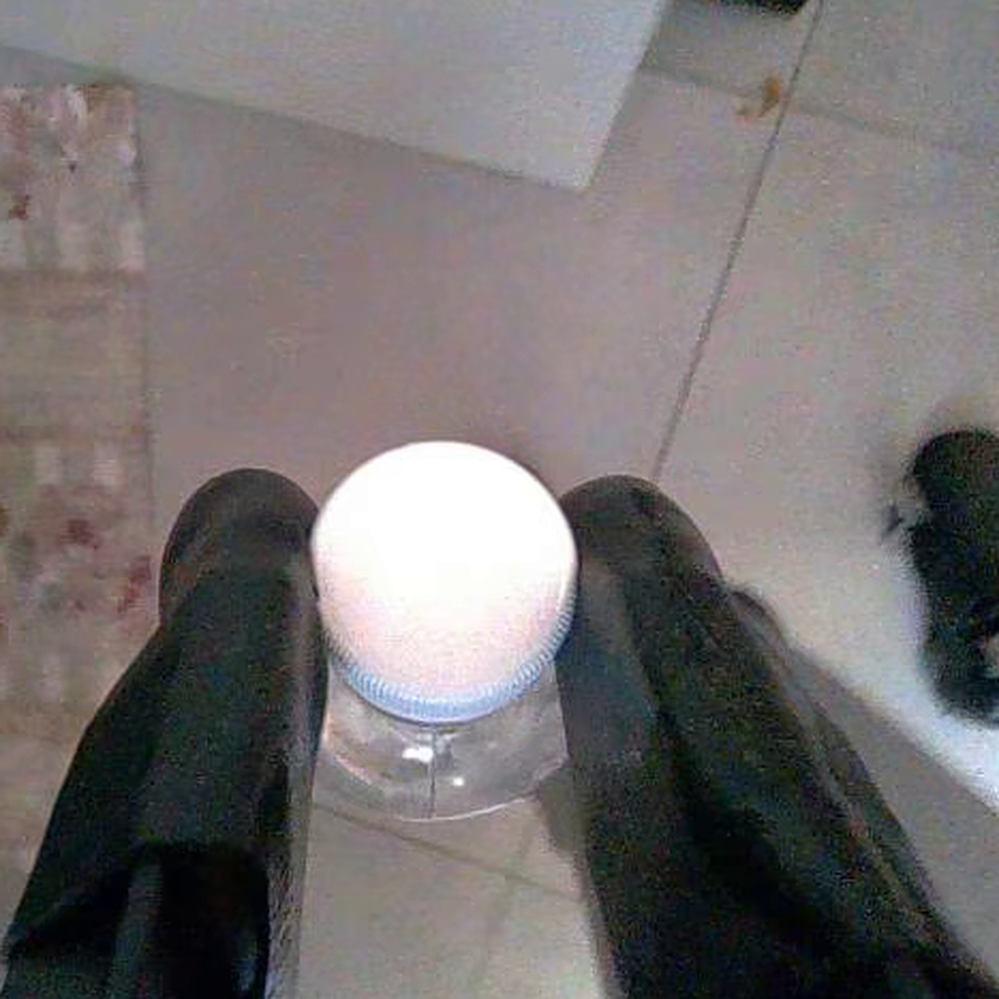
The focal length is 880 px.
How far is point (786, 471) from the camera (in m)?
0.595
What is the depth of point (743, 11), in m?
0.564
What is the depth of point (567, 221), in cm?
59.4
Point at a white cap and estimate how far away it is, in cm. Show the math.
Location: (441, 546)
Opposite edges: (444, 443), (444, 721)
Span in the image = 721 - 443 = 278 px
Real span ≈ 2.8 cm
Distance from the camera = focal length × real span / span in the image = 880 × 2.8 / 278 = 8.9 cm
